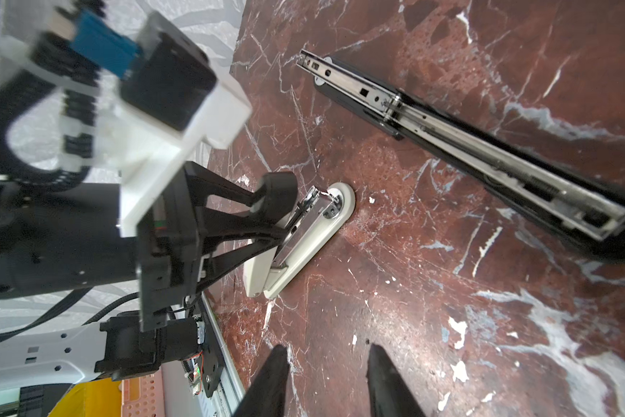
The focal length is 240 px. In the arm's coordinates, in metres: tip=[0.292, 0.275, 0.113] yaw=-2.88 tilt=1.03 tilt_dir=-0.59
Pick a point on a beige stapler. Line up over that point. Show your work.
Beige stapler: at (305, 242)
Spot straight below the gripper: (435, 322)
Gap right in the picture ≈ -0.115 m
Gap up in the picture ≈ 0.060 m
Picture right, in the arm's axes = (cos(yaw), sin(yaw)) = (cos(-2.88), sin(-2.88)) = (-0.966, -0.259)
Picture up, in the arm's axes = (-sin(yaw), cos(yaw)) = (0.259, -0.966)
Move = gap right * picture right + gap up * picture up = -0.115 * (-0.966, -0.259) + 0.060 * (0.259, -0.966) = (0.127, -0.028) m
New position = tip + move = (0.292, 0.275) + (0.127, -0.028) = (0.419, 0.247) m
Distance to move = sqrt(0.127^2 + (-0.028)^2) = 0.130 m
Lined up before the move (within 0.02 m)? 0.130 >= 0.02, so no
